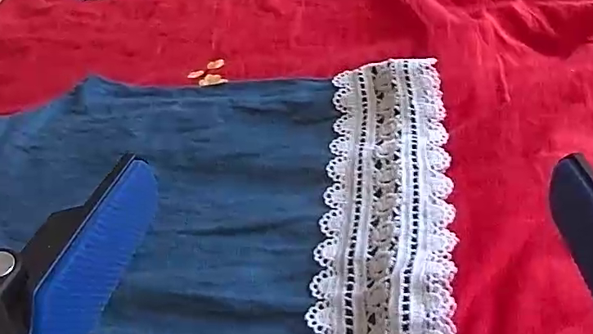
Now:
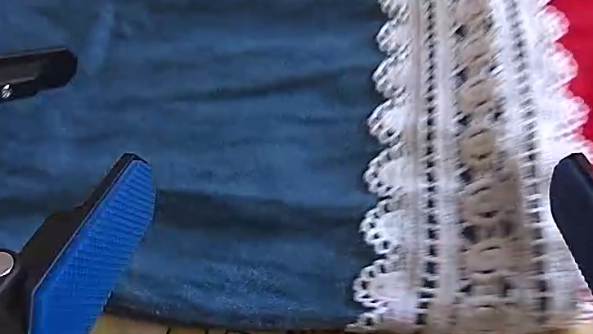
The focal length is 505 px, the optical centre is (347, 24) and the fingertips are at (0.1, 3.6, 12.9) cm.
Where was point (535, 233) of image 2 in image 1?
[405, 317]
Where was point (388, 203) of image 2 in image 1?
[322, 303]
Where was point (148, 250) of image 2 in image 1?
[168, 331]
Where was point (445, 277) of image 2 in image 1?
out of view
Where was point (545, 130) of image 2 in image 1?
[422, 256]
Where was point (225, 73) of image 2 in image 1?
[218, 217]
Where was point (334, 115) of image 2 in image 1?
[291, 248]
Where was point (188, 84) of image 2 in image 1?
[193, 224]
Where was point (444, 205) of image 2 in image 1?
[356, 303]
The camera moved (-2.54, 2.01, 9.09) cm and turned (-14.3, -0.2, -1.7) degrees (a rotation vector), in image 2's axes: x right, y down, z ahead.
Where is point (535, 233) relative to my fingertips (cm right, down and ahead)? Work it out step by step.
Same point in image 1: (405, 317)
Lens distortion: too large to triangulate
Depth by eye: about 11.9 cm
Right of the camera: about 5.0 cm
Down from the camera: about 5.5 cm
From the fingertips = (right, down, depth) - fingertips = (5.0, 5.5, 11.9) - (0.1, 3.6, 12.9) = (4.9, 1.9, -1.0) cm
Is that point where the fingertips would close? maybe
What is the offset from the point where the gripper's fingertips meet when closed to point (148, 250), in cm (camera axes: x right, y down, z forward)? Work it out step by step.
Same point in image 1: (168, 331)
Lens distortion: too large to triangulate
Depth by eye: about 14.1 cm
Right of the camera: about -6.4 cm
Down from the camera: about 7.2 cm
From the fingertips = (right, down, depth) - fingertips = (-6.4, 7.2, 14.1) - (0.1, 3.6, 12.9) = (-6.5, 3.6, 1.2) cm
Is that point where the fingertips would close? no
